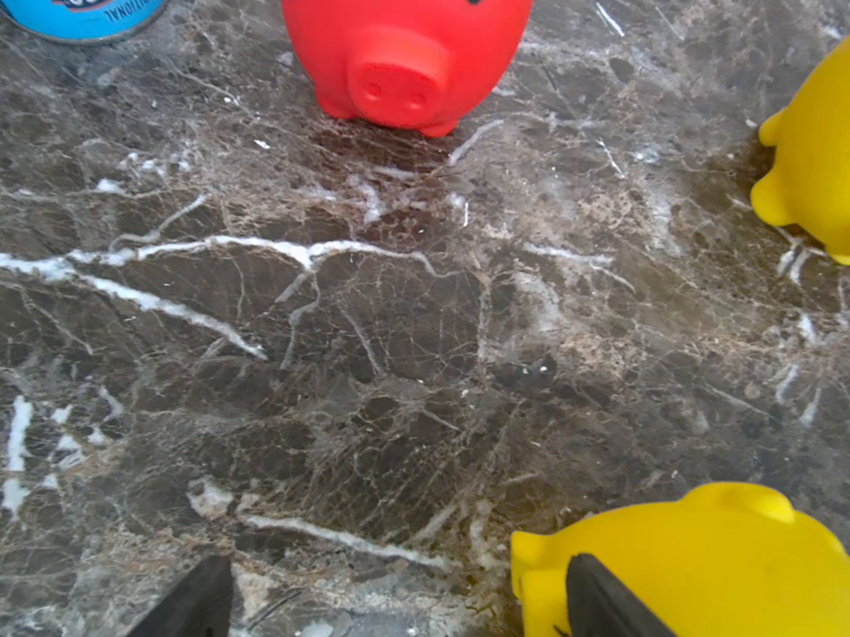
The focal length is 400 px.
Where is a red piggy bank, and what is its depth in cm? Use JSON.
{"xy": [402, 59], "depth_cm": 13.6}
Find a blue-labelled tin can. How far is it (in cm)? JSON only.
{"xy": [72, 27], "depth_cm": 18.3}
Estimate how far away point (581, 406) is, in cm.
18.5
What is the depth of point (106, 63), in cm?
19.1
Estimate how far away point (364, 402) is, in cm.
17.2
